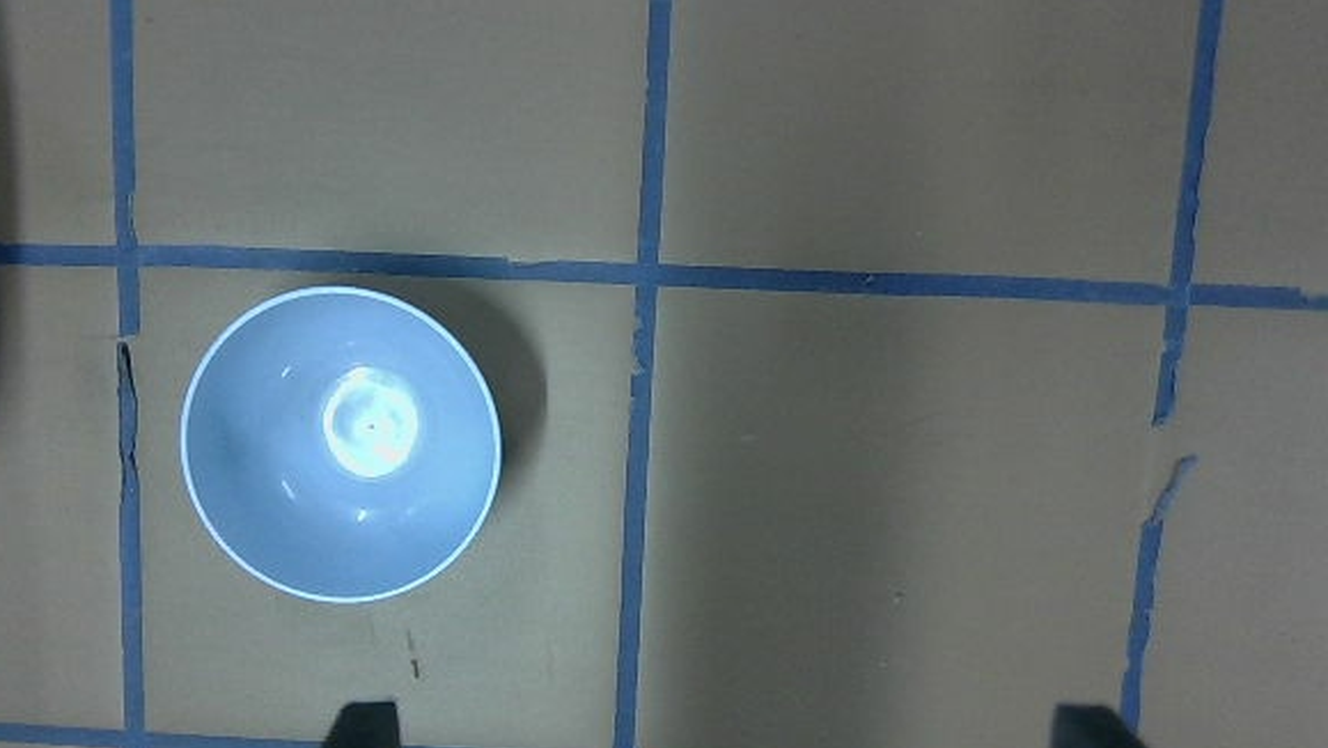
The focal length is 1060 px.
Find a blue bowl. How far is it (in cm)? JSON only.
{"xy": [342, 441], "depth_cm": 50.1}
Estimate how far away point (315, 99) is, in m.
0.484
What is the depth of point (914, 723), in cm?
51.4
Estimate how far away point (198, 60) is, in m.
0.484
